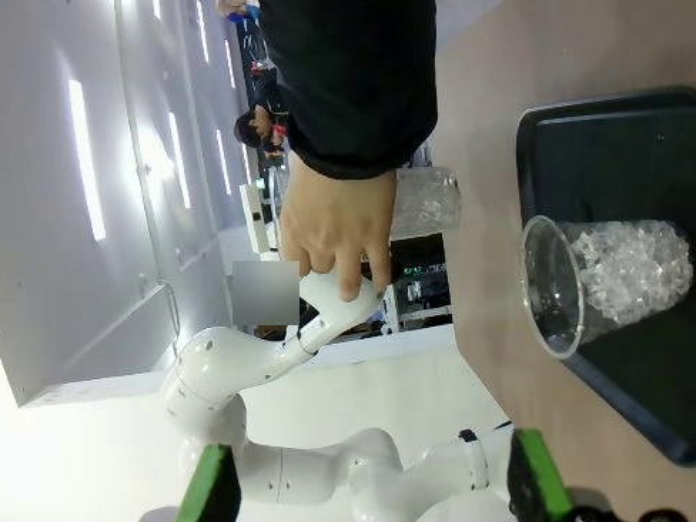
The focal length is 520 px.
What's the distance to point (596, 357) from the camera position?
452 mm
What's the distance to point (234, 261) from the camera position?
5905 mm
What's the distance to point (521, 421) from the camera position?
702 mm
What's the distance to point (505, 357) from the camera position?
733 mm
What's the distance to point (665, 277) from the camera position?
283 mm
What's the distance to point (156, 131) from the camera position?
4497 mm
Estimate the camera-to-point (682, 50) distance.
258 mm
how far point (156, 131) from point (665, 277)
4830 mm
